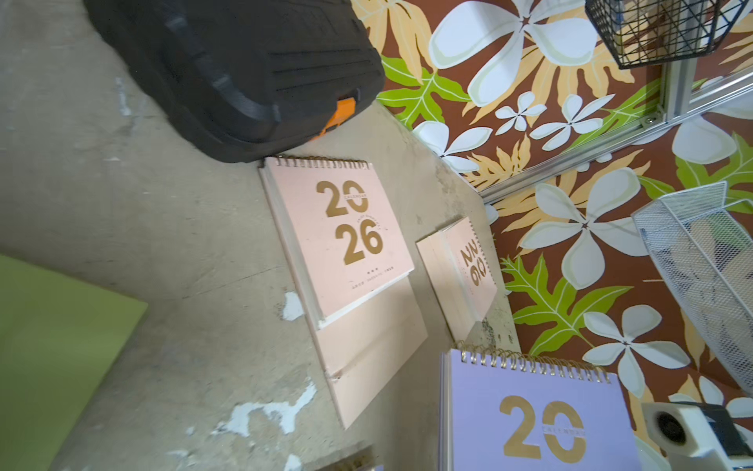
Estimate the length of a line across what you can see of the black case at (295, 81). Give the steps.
Real span ≈ 20.7 cm
Opposite edges: (136, 81), (384, 81)
Span in pixels = 384 − 136 = 248 px
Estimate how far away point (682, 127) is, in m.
0.495
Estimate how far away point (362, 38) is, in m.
0.264
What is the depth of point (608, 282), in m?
0.512
